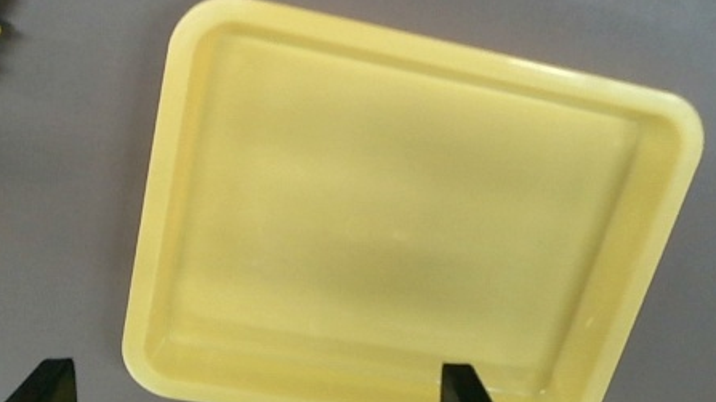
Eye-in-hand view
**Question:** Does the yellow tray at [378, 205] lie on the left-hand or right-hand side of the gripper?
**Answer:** Right.

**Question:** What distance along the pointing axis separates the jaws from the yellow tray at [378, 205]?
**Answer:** 248 mm.

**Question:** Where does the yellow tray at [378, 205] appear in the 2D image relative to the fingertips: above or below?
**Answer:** Above.

